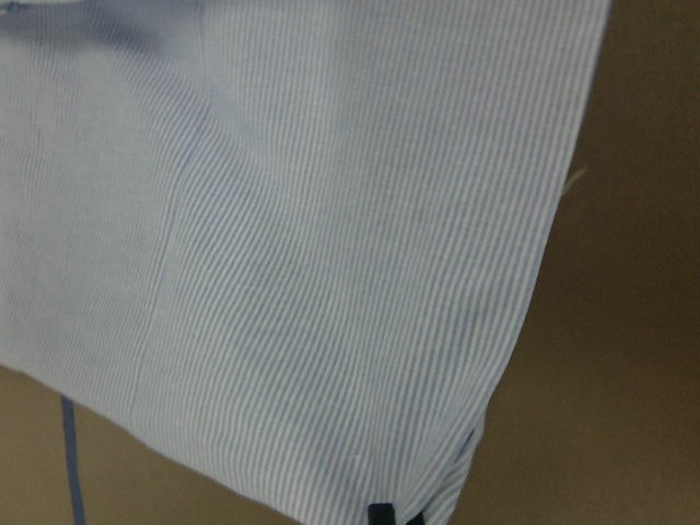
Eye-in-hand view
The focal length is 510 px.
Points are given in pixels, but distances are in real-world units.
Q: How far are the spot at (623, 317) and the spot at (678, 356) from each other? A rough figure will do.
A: 22 mm
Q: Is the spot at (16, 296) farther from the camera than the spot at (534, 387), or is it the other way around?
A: The spot at (16, 296)
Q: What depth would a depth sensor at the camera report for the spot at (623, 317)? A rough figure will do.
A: 181 mm
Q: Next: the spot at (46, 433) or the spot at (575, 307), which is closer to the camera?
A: The spot at (575, 307)
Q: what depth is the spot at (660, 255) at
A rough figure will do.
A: 174 mm
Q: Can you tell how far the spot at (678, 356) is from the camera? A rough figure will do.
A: 176 mm
